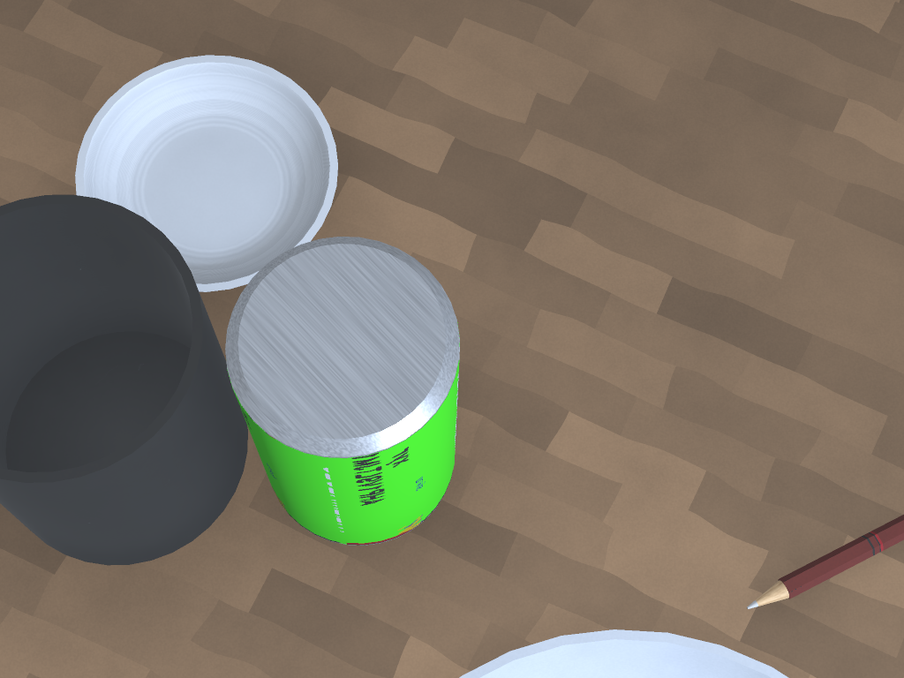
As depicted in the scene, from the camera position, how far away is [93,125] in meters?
0.567

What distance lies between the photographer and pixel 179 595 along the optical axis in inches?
20.74

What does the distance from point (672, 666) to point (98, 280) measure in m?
0.224

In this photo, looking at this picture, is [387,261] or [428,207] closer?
[387,261]

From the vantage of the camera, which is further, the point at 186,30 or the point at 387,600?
the point at 186,30

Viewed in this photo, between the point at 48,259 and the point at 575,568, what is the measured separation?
205 millimetres

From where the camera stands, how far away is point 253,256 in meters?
0.562

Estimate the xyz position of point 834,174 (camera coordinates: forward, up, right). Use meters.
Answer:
(0.584, 0.062, 0.145)

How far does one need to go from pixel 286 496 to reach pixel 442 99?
7.03 inches

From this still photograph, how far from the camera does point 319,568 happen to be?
1.741 ft

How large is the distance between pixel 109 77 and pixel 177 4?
0.133ft

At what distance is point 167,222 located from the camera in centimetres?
56.9

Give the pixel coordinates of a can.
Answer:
(349, 386)

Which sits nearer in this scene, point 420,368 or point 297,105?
point 420,368

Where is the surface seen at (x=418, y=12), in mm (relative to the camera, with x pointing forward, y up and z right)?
(606, 128, -13)

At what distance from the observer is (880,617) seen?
0.527m

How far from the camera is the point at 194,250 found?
56.6 cm

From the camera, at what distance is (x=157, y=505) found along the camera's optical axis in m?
0.478
